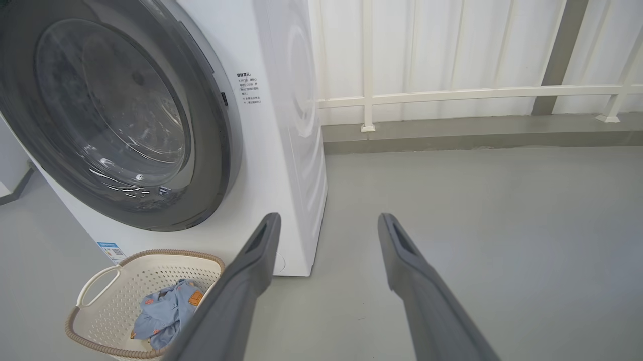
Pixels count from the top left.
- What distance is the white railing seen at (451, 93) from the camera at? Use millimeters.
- Looks like 1100mm.
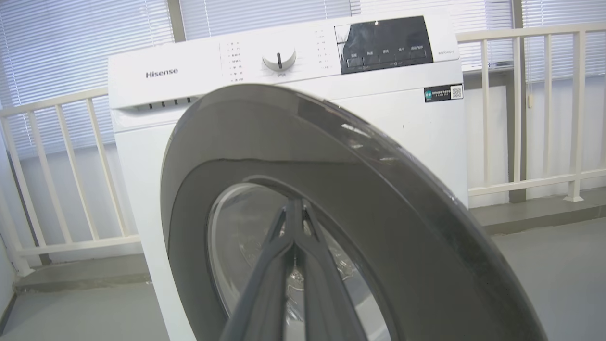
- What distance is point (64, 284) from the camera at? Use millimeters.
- Looks like 1200mm.
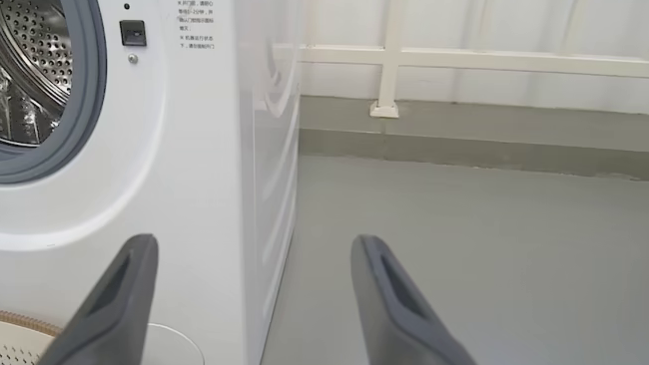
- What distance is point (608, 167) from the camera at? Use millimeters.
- Looks like 1224mm.
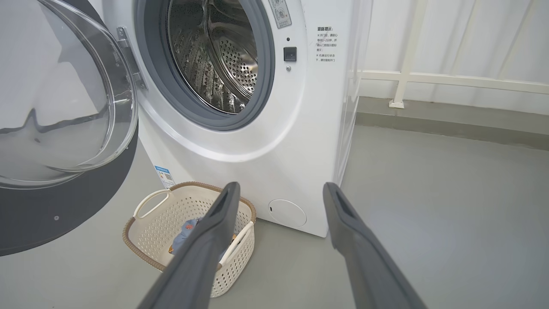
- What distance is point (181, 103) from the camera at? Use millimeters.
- Looks like 503mm.
